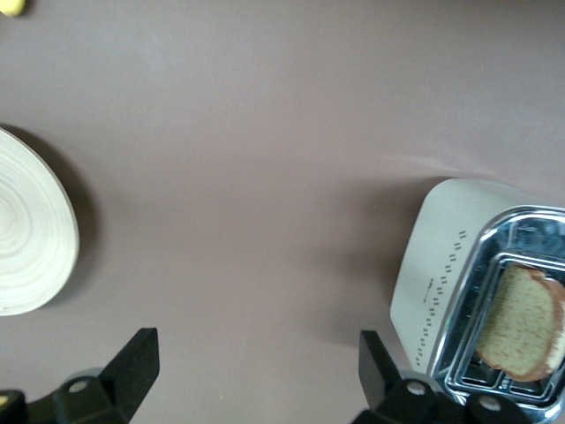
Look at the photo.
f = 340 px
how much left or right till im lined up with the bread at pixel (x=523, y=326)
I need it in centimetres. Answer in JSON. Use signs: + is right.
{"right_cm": 23.2}
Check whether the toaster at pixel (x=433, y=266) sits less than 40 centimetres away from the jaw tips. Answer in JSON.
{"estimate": true}
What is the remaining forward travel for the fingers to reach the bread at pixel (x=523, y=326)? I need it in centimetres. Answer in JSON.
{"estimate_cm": 14.0}
